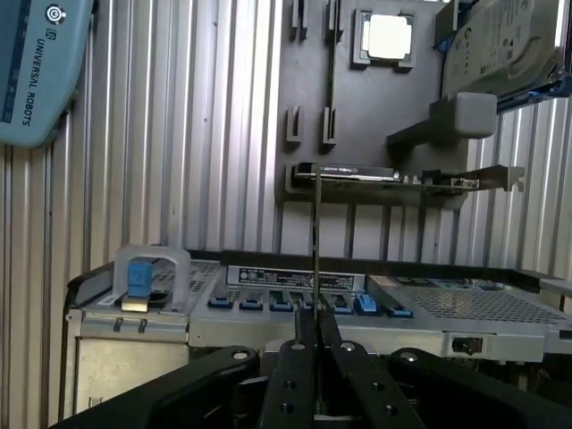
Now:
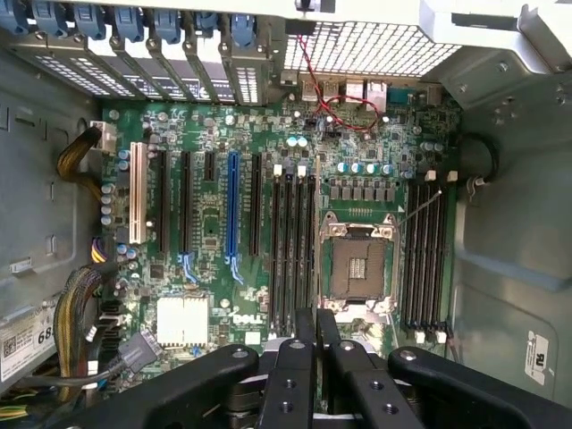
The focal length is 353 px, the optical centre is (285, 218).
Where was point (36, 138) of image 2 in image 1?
hidden
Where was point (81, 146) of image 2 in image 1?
hidden
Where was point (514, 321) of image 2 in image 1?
out of view
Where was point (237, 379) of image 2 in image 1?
on the gripper
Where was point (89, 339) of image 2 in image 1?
out of view
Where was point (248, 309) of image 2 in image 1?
out of view
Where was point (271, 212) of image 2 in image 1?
hidden
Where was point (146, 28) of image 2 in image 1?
hidden
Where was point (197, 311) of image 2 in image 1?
out of view
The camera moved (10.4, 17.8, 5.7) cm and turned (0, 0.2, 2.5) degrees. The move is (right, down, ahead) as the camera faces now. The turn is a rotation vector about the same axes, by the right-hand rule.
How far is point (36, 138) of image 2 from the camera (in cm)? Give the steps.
In image 1: hidden, so can't triangulate
Estimated depth ≈ 23.3 cm
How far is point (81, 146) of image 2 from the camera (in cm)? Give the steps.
In image 1: hidden, so can't triangulate
Estimated depth ≈ 24.2 cm
